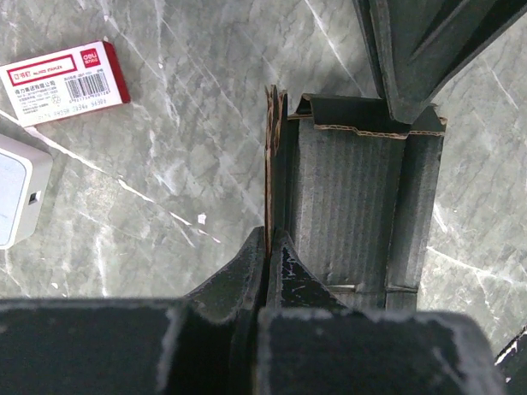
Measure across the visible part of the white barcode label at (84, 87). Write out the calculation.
Actual span: about 2.5 cm
Opposite edges: (68, 91), (106, 82)
Span in the image = sqrt((106 - 68)^2 + (91 - 82)^2) = 39 px
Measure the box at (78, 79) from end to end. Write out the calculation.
Actual span: about 7.1 cm
Opposite edges: (10, 98), (120, 69)
Span in the image = sqrt((120 - 10)^2 + (98 - 69)^2) = 114 px
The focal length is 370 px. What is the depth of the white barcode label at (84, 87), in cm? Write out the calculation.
Distance from the camera = focal length * actual span / span in the image = 370 * 2.5 / 39 = 23.7 cm
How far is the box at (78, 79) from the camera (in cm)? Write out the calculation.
Distance from the camera = focal length * actual span / span in the image = 370 * 7.1 / 114 = 23.0 cm
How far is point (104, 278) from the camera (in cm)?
27.8
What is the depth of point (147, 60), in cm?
23.5
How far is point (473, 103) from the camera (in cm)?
24.1
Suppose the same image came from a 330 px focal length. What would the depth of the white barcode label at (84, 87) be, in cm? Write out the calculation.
Distance from the camera = focal length * actual span / span in the image = 330 * 2.5 / 39 = 21.2 cm
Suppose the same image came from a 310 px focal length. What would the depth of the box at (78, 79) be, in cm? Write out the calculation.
Distance from the camera = focal length * actual span / span in the image = 310 * 7.1 / 114 = 19.3 cm
